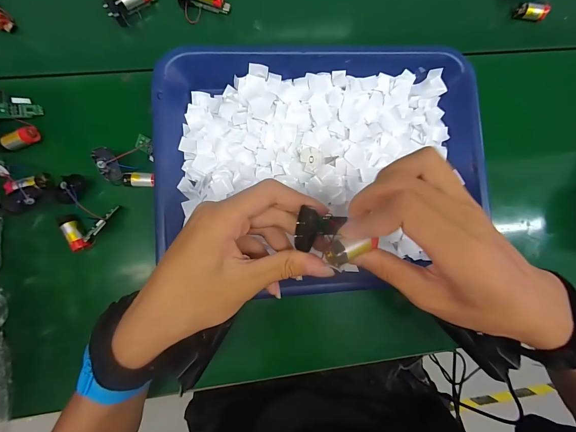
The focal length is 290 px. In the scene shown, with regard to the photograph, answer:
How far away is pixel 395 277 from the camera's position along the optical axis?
0.599ft

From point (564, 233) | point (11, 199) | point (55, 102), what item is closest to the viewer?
point (11, 199)

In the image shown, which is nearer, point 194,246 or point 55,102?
point 194,246

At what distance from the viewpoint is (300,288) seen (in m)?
0.289

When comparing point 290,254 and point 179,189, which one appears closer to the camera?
point 290,254

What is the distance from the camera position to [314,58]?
0.964ft

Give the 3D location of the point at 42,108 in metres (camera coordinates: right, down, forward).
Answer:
(-0.253, -0.112, 0.305)

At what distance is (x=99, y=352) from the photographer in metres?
0.194

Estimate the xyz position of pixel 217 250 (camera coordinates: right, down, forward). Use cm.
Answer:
(-4.2, 2.0, 17.3)

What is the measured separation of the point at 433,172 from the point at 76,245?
320mm

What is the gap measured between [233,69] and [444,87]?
23.7cm

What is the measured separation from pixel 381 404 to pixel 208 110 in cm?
38.1

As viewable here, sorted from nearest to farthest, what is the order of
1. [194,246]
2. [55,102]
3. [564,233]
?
1. [194,246]
2. [55,102]
3. [564,233]

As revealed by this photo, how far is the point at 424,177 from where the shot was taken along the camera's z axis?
0.173 m

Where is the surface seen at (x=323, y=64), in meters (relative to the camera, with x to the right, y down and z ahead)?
(0.038, -0.161, 0.300)

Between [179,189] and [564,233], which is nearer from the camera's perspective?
[179,189]

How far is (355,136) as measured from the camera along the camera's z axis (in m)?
0.307

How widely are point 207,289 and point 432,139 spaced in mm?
290

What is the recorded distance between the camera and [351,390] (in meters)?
0.341

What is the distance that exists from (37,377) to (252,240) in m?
0.284

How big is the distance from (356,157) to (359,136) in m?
0.025

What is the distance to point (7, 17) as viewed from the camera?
0.304 m

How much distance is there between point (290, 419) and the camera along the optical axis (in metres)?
0.315
